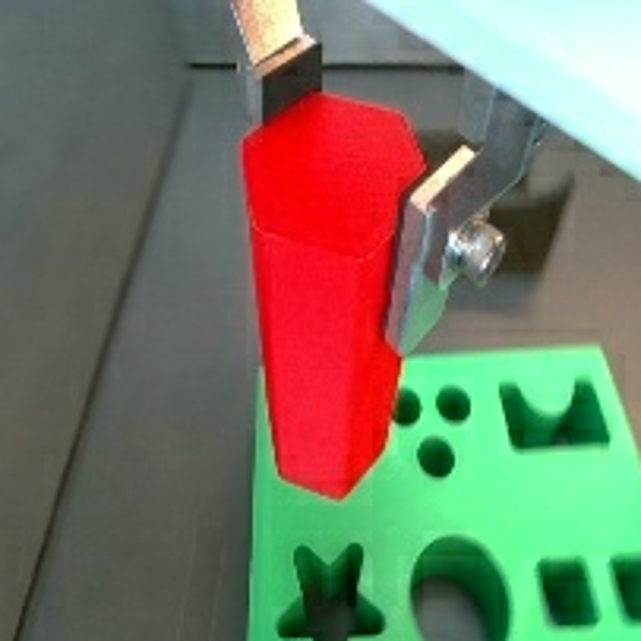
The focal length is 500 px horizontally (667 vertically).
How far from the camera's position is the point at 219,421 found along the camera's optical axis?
36.4cm

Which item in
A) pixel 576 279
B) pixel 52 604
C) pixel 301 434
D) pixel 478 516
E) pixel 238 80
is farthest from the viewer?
pixel 238 80

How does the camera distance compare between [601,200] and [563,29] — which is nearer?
[563,29]

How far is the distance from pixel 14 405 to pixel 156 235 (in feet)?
0.592

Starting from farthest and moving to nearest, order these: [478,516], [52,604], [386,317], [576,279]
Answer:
[576,279] → [52,604] → [478,516] → [386,317]

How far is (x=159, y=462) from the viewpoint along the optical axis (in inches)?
13.74

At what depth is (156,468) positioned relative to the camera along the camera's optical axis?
0.347 meters

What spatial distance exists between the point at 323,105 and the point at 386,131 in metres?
0.020

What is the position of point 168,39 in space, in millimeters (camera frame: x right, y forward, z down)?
(-174, 574, -241)

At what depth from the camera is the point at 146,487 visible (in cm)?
34.0

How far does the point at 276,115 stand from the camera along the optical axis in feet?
0.470

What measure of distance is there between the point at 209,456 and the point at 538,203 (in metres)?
0.284

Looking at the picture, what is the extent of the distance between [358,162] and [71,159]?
1.212ft

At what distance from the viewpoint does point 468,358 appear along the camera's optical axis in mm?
325

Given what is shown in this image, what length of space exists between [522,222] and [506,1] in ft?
1.139

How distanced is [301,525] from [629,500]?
0.185m

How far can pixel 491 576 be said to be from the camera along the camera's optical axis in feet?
0.881

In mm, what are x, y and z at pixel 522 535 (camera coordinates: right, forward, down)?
(111, 267, 88)

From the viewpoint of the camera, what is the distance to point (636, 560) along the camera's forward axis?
0.262 metres

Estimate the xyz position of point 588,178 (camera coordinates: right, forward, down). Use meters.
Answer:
(0.257, 0.481, -0.102)

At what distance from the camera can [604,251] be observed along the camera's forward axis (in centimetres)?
43.4

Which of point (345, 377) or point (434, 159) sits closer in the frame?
point (345, 377)

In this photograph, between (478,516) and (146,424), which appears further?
(146,424)
